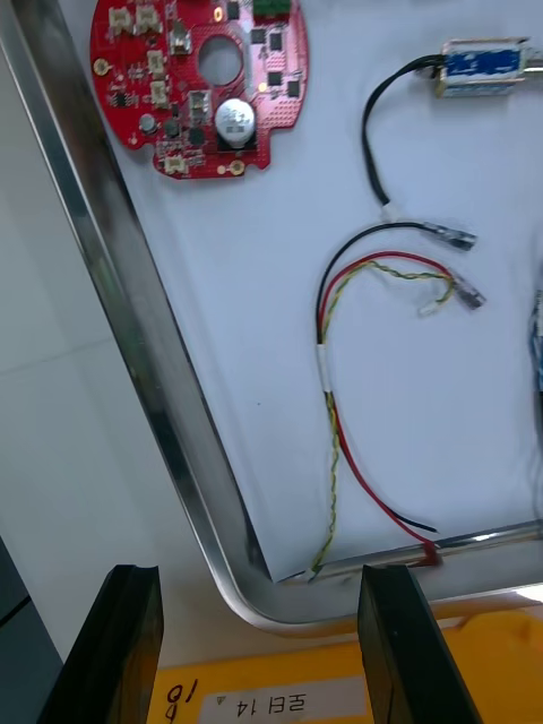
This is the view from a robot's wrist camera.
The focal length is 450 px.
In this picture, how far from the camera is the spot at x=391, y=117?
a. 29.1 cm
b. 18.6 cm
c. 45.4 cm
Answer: b
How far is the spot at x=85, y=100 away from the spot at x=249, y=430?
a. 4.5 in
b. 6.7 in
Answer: b
